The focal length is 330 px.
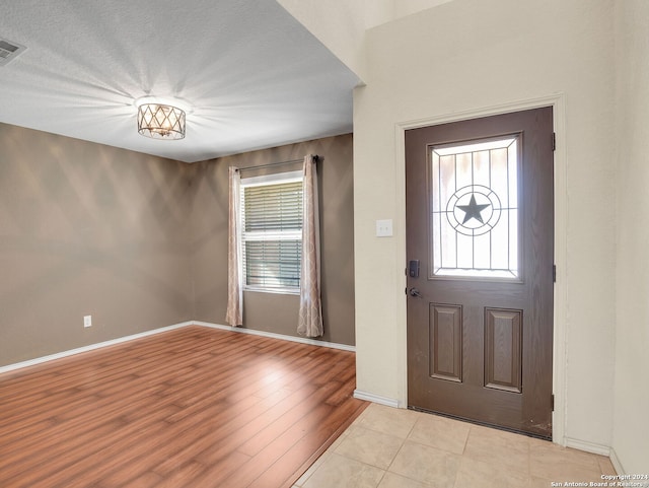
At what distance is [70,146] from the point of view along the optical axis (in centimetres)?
382

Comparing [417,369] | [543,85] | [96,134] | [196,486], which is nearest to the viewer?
[196,486]

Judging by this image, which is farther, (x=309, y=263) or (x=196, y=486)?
(x=309, y=263)

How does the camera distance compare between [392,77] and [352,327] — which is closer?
[392,77]

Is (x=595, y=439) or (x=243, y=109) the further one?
(x=243, y=109)

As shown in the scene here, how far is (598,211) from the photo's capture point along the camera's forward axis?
193cm

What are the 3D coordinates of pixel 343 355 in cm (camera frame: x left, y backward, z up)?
(-21, -374, -126)

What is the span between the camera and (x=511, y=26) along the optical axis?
2131mm

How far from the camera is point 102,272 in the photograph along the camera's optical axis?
4102mm

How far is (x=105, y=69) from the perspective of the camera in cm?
232

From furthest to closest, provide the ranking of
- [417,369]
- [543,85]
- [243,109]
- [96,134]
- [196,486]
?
[96,134], [243,109], [417,369], [543,85], [196,486]

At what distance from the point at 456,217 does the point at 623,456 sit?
157 cm

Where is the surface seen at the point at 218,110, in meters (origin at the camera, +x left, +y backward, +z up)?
(0.99, -3.12, 1.26)

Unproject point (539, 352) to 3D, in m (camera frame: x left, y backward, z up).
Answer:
(-1.37, -2.11, -0.69)

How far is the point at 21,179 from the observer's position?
346 cm

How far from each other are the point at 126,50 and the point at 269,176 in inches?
96.4

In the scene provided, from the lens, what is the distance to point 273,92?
2.77m

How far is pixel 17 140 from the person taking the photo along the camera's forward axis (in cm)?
343

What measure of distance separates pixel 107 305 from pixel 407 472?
3927 mm

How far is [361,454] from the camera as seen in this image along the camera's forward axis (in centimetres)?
198

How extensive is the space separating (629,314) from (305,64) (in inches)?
94.9

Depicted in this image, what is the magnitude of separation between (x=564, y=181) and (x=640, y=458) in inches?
56.8

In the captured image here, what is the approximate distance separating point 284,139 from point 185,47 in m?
2.06
